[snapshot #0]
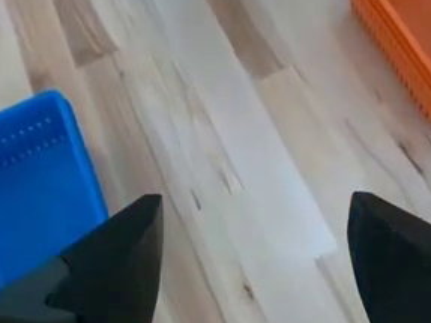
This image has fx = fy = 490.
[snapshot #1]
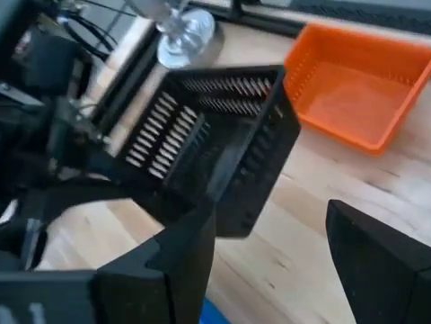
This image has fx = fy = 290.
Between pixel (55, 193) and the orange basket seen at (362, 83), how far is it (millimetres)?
346
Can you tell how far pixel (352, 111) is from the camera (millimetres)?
344
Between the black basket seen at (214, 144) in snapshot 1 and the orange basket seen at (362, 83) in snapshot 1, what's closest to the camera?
black basket
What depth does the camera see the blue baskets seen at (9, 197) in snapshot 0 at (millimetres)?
384
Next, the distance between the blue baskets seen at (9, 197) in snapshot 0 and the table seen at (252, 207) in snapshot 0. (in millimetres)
191
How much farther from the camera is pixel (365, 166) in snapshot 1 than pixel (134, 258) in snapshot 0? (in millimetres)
238
